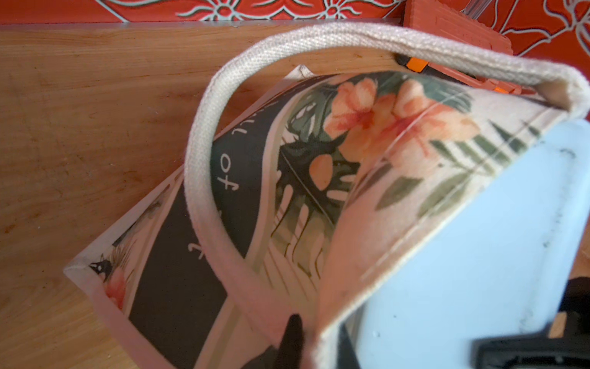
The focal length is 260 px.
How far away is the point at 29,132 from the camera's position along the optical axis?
12.58 inches

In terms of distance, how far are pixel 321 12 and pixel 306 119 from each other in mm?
500

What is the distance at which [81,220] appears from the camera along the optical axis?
29.3 cm

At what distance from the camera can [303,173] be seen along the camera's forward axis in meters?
0.141

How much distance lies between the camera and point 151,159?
0.336 meters

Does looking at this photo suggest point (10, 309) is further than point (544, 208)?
Yes

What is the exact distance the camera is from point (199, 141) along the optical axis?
0.161 meters

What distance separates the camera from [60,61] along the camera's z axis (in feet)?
1.199

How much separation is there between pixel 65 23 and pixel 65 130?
0.183 meters

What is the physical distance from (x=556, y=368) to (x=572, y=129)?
11.0cm

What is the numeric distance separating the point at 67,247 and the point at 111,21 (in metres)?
0.336

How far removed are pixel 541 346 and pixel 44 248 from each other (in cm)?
40.6

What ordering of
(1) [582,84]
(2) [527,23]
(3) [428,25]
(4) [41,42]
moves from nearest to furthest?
1. (1) [582,84]
2. (4) [41,42]
3. (3) [428,25]
4. (2) [527,23]

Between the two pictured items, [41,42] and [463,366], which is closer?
[463,366]

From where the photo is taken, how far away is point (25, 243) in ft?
0.904

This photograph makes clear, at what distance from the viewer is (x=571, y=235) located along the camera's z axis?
0.106 metres

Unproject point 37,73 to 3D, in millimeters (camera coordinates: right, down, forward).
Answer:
(-331, -134, 352)

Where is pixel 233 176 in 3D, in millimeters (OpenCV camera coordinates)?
(-38, -5, 163)

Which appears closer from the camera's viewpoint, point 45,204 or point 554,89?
point 554,89

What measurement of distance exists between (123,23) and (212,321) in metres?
0.477

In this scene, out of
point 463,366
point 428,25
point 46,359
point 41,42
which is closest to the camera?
point 463,366

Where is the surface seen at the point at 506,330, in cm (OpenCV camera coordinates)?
(10.4, 6.7, 12.1)

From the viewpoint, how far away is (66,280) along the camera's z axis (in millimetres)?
269
